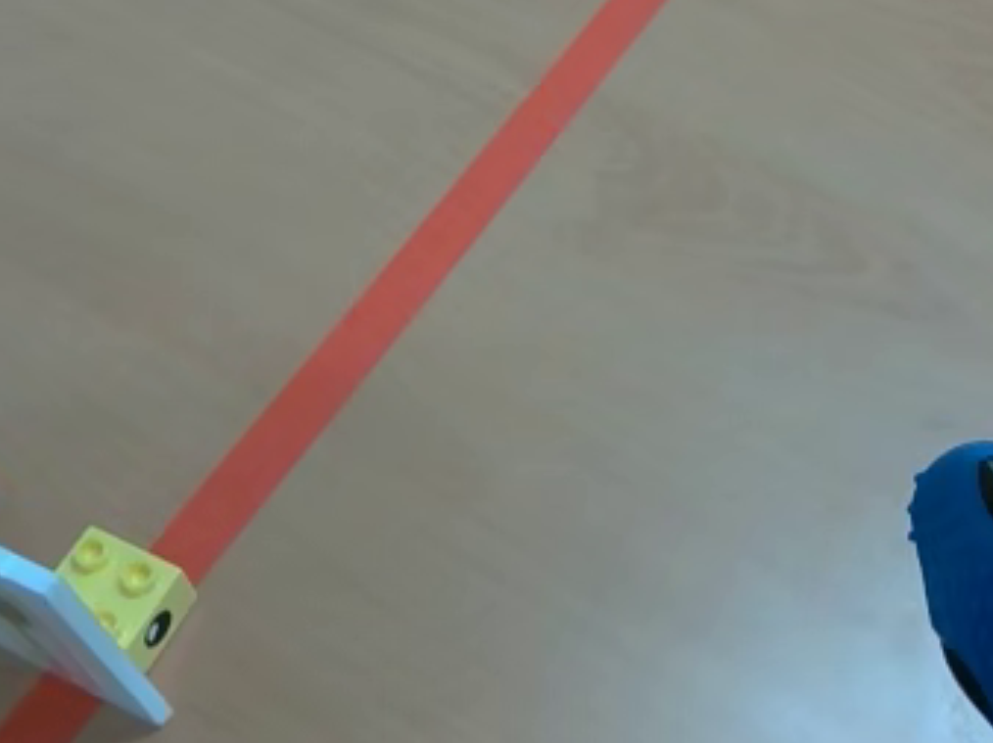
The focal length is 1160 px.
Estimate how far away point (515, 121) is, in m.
0.425
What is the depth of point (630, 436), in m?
0.364
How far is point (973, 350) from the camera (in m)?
0.382
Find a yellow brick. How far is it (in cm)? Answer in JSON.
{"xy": [139, 594], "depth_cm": 31.5}
